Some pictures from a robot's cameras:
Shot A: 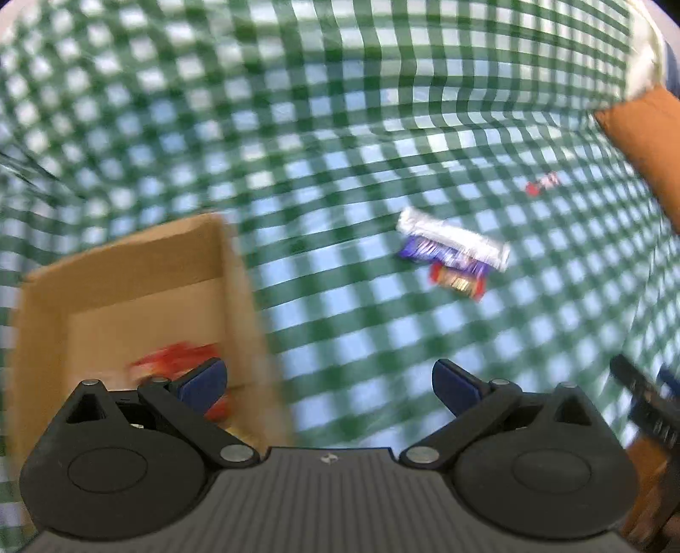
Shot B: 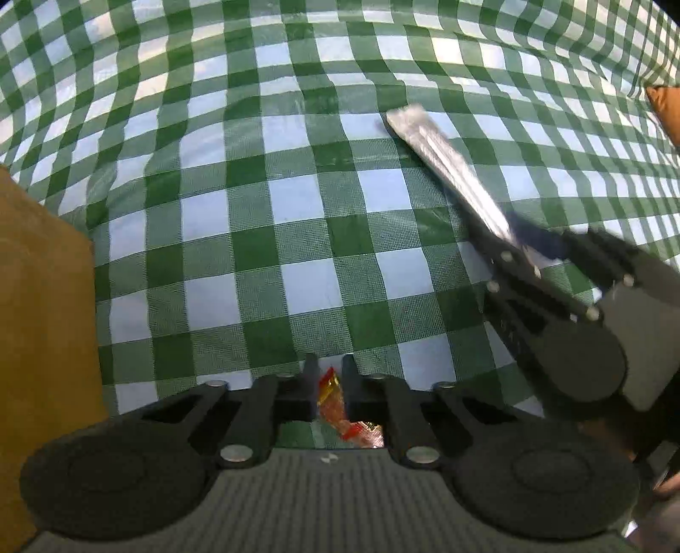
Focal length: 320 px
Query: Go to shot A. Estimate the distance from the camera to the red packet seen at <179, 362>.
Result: It's about 29.1 cm away.
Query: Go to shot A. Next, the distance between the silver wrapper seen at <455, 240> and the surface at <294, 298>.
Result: Somewhere around 22.0 cm.
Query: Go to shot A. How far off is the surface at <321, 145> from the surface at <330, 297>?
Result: Just about 25.6 cm.
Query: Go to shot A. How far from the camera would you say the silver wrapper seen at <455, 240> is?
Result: Looks like 38.9 cm.
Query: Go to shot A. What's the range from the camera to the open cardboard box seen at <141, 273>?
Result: Looks like 29.5 cm.
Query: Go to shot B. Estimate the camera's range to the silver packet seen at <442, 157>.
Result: Its depth is about 20.3 cm.
